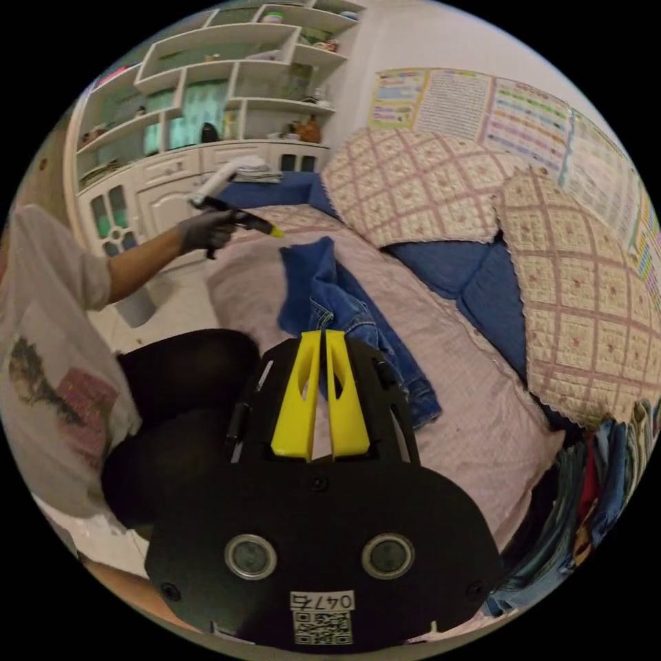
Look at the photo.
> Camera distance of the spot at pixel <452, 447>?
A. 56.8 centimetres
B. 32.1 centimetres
B
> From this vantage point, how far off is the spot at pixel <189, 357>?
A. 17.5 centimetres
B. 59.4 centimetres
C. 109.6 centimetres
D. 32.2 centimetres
D
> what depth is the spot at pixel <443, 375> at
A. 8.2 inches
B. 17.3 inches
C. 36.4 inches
B
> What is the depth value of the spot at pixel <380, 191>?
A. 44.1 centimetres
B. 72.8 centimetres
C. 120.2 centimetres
B
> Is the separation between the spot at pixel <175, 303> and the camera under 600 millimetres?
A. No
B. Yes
A
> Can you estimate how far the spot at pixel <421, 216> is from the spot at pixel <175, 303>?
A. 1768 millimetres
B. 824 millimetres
A
